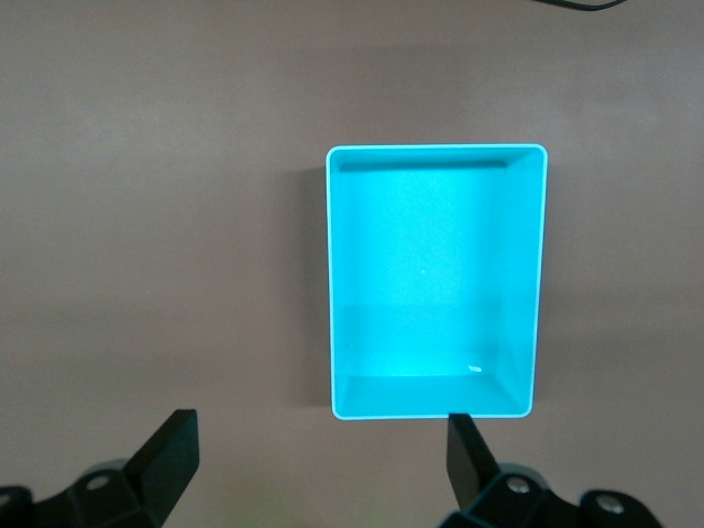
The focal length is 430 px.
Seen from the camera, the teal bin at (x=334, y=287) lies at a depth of 50.3 cm.
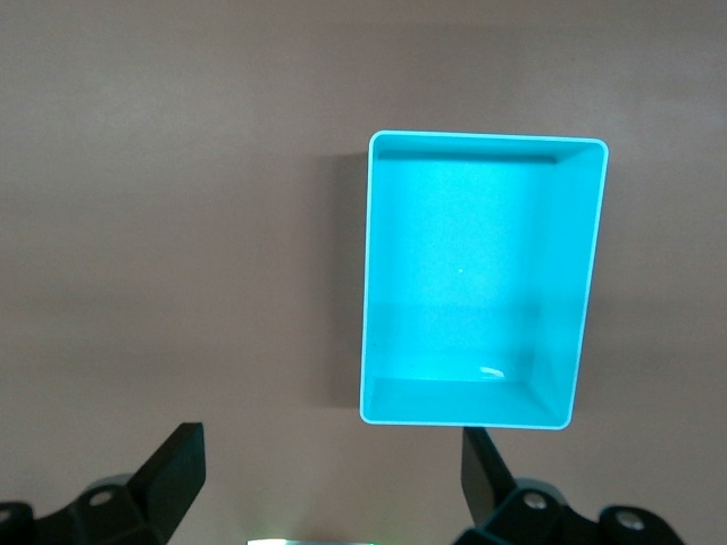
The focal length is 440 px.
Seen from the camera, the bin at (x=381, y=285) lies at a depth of 55.7 cm.
